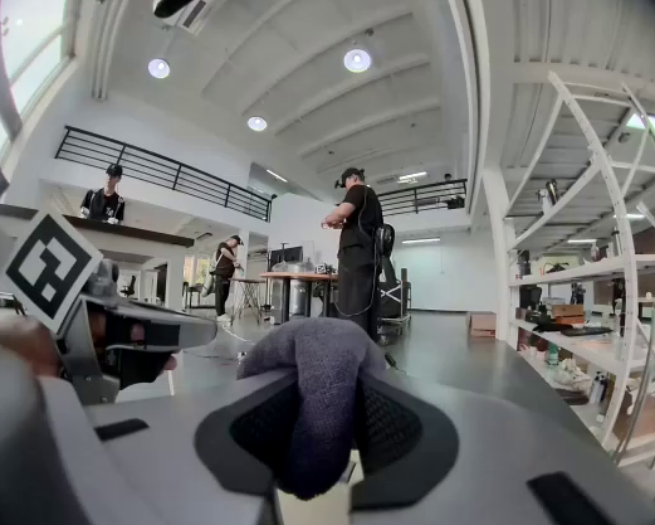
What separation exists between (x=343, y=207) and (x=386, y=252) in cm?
49.6

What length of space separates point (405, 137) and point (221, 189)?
238.31 inches

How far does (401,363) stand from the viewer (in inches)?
56.25

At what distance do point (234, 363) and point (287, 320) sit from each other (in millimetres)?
642

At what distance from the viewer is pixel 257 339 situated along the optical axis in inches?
80.33

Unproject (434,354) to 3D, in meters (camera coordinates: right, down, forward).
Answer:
(1.051, 0.888, 1.589)

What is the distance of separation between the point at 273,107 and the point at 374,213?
5.723 meters

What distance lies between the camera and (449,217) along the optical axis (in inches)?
173.50

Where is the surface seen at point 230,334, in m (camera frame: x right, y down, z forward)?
(-1.245, 0.911, 2.169)

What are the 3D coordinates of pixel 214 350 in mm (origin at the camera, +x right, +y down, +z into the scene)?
(-1060, 813, 1503)

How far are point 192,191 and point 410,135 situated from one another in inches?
267.94

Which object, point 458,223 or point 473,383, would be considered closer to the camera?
point 473,383

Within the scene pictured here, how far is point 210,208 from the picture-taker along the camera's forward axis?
473.9cm

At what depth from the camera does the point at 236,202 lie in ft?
17.766

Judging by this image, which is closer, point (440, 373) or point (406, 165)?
point (440, 373)

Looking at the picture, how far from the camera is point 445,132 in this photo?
4.854 metres

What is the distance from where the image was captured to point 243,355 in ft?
4.553

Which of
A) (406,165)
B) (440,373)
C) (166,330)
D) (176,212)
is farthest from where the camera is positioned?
(406,165)

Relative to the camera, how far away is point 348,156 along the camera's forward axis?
6841 millimetres

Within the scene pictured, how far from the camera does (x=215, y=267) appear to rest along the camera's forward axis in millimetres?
3109

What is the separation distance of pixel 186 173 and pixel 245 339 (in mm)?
4845

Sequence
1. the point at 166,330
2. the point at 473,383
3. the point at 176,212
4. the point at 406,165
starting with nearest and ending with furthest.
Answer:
1. the point at 166,330
2. the point at 473,383
3. the point at 176,212
4. the point at 406,165

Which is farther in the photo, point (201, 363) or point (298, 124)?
point (298, 124)
